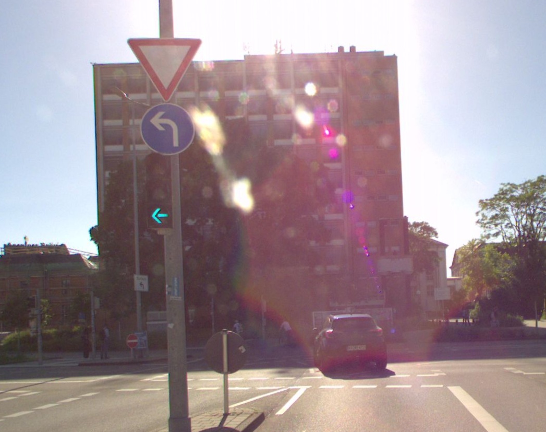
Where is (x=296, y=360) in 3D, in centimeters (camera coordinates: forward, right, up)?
(1890, 95, -538)

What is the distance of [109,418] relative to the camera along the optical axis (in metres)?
8.20

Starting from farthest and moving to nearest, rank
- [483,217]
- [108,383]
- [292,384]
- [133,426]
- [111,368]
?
1. [483,217]
2. [111,368]
3. [108,383]
4. [292,384]
5. [133,426]

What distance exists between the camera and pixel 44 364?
25842 mm

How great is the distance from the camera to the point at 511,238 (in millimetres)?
60035

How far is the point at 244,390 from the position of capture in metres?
10.3

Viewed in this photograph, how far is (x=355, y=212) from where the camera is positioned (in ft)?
236

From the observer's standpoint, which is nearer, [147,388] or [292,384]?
[292,384]

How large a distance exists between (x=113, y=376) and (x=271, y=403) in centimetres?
917

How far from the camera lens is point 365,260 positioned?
70417 millimetres

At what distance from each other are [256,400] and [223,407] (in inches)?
48.3

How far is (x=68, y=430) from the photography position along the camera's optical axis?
7.58 metres

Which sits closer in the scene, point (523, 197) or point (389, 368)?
point (389, 368)

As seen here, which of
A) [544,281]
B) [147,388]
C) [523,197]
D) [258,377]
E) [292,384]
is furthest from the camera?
[523,197]

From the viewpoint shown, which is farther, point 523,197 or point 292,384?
point 523,197

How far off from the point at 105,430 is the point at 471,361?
10.4 m

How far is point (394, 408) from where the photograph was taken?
7.23 meters

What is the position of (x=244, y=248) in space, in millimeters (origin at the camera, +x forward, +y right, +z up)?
(44474, -2076, -2842)

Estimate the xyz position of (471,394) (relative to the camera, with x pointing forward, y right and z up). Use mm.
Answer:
(7862, 3391, -2960)

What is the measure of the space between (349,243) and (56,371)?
177 feet

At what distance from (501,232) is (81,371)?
53.2 metres

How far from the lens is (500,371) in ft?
34.9

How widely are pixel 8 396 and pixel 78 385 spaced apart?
5.51ft
